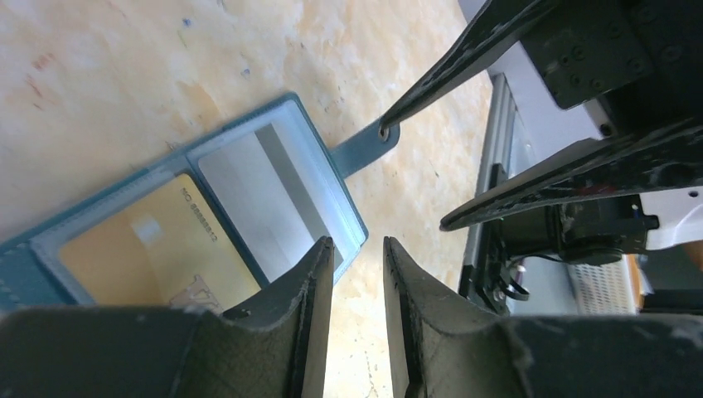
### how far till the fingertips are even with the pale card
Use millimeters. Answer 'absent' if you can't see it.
34

